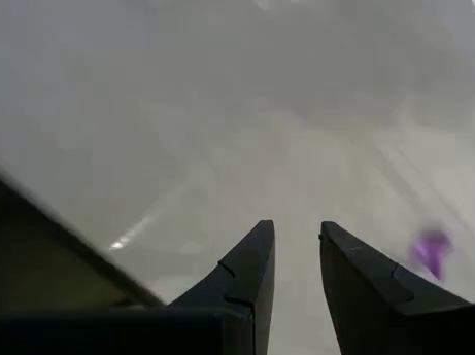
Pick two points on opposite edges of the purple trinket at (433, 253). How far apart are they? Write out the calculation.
Physical size ~ 2.1 cm
Opposite edges: (422, 267), (447, 237)
Apparent size = sqrt((447 - 422)**2 + (267 - 237)**2) = 39 px
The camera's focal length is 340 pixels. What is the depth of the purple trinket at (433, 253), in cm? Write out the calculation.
Distance = focal length * physical size / apparent size = 340 * 2.1 / 39 = 18.3 cm
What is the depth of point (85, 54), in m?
0.159
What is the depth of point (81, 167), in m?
0.194
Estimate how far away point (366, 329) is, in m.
0.070
